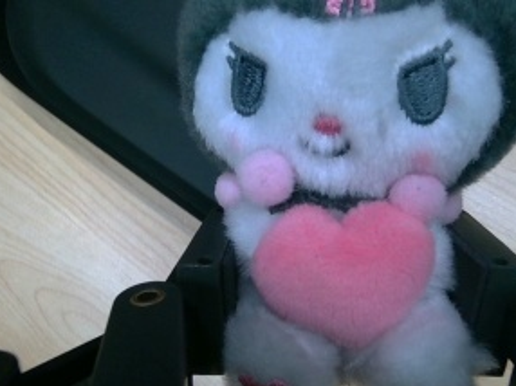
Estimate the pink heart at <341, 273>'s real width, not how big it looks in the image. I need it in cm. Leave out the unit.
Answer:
3
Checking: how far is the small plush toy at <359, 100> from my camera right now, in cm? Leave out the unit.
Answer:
7
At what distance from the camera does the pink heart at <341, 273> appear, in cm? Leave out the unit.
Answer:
7
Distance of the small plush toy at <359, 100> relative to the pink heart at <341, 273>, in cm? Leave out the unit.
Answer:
3
